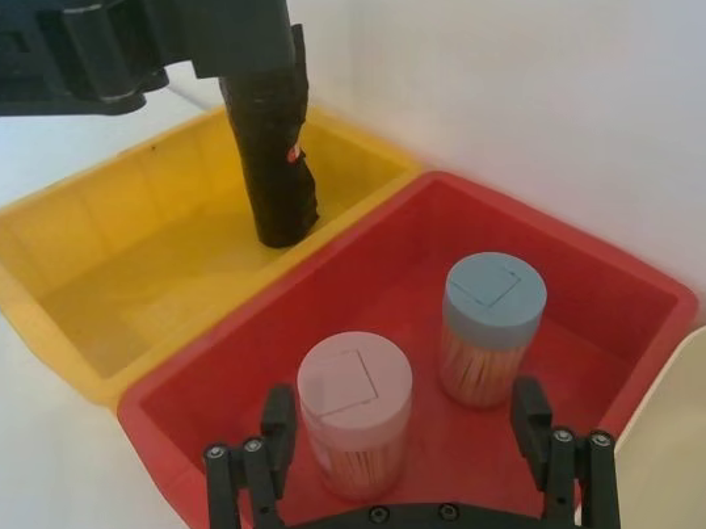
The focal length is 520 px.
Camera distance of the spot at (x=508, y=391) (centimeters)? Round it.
29cm

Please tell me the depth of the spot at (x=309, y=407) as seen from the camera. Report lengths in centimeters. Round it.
21cm

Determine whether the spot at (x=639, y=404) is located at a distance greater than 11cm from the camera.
yes

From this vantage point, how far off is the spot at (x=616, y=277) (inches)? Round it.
11in

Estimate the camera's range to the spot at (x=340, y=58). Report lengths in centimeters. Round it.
38cm

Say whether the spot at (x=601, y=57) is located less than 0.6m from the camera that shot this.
yes

